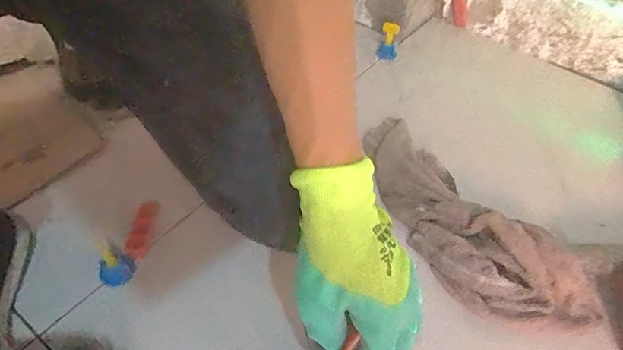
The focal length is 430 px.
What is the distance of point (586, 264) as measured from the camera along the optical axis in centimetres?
43.0

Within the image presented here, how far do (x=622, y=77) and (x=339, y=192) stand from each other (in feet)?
2.059

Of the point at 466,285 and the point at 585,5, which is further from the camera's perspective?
the point at 585,5

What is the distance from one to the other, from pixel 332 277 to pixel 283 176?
0.178m

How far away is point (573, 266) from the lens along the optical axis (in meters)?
0.418

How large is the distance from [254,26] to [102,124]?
363 mm

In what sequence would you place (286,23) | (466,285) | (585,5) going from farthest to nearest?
(585,5) → (466,285) → (286,23)

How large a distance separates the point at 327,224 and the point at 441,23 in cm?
64.3

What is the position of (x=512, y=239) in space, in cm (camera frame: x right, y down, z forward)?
(20.2, 6.5, 42.1)

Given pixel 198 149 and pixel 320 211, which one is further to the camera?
pixel 198 149

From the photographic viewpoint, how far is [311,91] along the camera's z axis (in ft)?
0.912

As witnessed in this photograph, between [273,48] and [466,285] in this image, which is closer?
[273,48]

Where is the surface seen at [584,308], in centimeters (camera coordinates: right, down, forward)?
(27.1, 13.3, 41.1)

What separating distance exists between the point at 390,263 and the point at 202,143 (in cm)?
26.1

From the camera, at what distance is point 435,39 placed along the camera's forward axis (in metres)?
0.790

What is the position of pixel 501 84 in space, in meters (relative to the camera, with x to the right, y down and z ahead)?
(0.337, -0.160, 0.747)

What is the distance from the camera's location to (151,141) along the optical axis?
21.01 inches

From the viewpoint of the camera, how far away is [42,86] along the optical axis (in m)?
0.641

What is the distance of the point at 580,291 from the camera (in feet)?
1.355

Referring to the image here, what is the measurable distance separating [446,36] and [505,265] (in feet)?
1.705

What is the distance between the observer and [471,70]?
0.772m

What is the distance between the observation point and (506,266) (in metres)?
0.403

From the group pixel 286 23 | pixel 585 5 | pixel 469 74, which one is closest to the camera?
pixel 286 23
